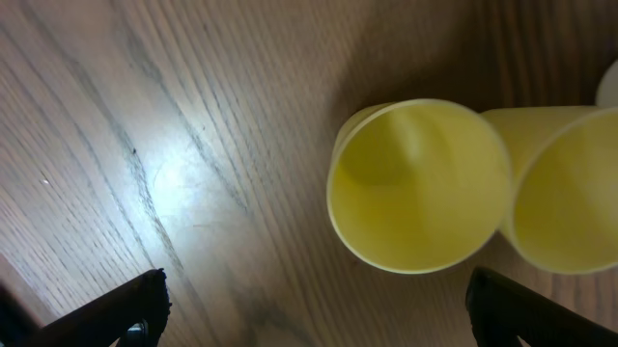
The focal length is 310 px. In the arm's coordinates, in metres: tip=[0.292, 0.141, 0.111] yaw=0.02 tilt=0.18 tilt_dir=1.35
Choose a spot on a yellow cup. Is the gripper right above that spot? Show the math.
Yellow cup: pixel (419, 196)
Where the gripper would land: (302, 172)
Gap right in the picture ≈ 0.072 m
Gap up in the picture ≈ -0.007 m
Picture right, in the arm's axes = (cos(yaw), sin(yaw)) = (cos(0.02), sin(0.02)) = (1.000, 0.020)
Picture up, in the arm's axes = (-sin(yaw), cos(yaw)) = (-0.020, 1.000)
Move = gap right · picture right + gap up · picture up = 0.072 · (1.000, 0.020) + (-0.007) · (-0.020, 1.000) = (0.072, -0.006) m
Goal = tip + move = (0.292, 0.141) + (0.072, -0.006) = (0.364, 0.135) m
Length of the move = √(0.072² + (-0.006)²) = 0.072 m
Lined up (within 0.02 m)? 0.072 ≥ 0.02, so no
